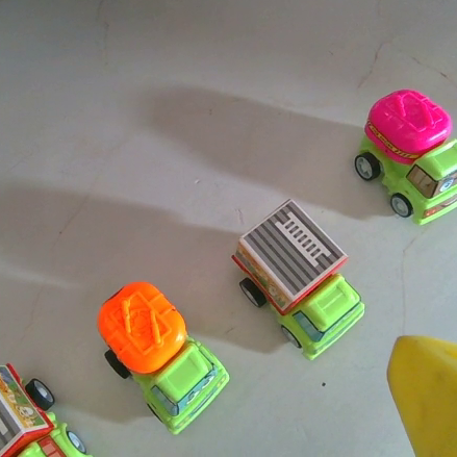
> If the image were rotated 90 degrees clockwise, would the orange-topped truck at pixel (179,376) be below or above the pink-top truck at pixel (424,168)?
above
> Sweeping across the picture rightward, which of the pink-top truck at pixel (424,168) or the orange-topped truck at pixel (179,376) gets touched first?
the orange-topped truck
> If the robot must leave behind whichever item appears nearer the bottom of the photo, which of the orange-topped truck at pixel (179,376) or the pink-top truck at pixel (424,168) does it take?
the pink-top truck
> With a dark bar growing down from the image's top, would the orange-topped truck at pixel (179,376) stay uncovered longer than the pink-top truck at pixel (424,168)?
yes
